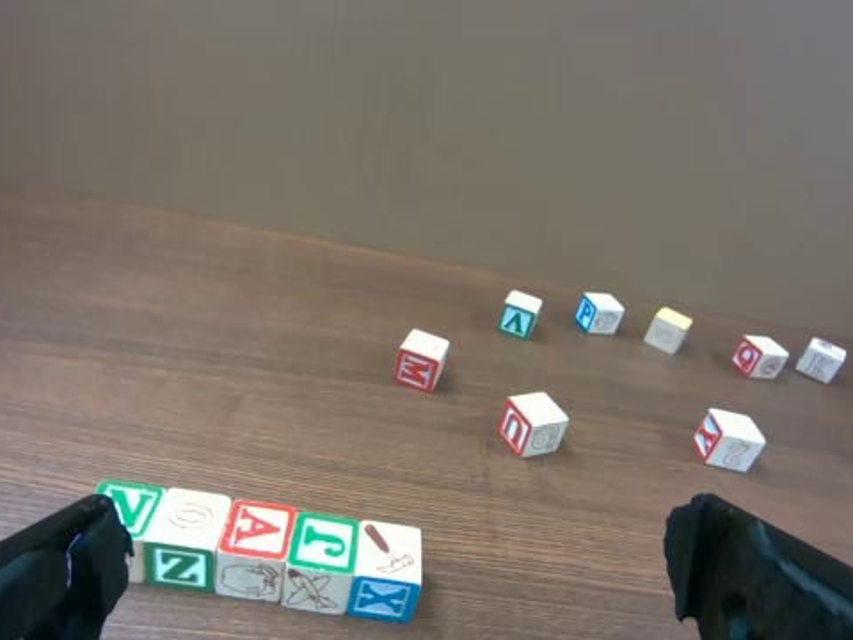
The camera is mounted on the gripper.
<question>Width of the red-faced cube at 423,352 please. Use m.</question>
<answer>0.031</answer>
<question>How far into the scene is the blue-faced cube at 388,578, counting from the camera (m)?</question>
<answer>0.248</answer>
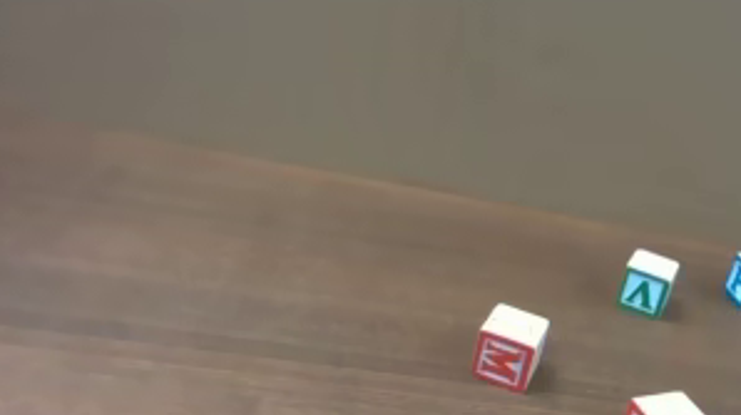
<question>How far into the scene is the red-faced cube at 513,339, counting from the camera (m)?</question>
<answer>0.407</answer>
